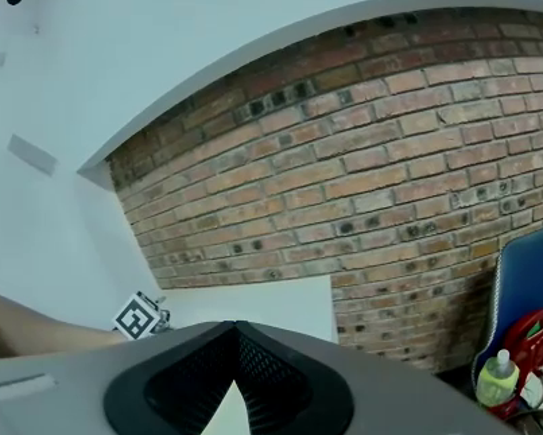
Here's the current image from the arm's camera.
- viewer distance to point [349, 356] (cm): 7
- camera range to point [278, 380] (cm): 7
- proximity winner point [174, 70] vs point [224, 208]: point [174, 70]
